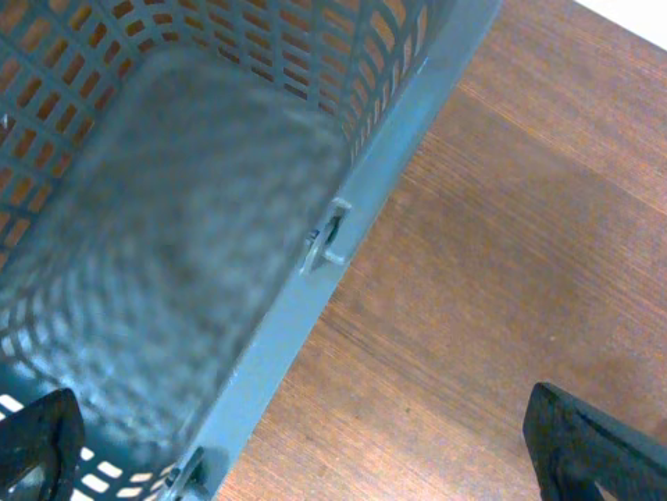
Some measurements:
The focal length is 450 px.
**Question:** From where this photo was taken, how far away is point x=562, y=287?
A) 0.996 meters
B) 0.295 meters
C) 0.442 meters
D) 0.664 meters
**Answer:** C) 0.442 meters

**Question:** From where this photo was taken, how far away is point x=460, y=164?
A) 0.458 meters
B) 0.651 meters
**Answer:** A) 0.458 meters

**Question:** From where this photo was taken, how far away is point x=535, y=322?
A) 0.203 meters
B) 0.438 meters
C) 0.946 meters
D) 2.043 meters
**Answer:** B) 0.438 meters

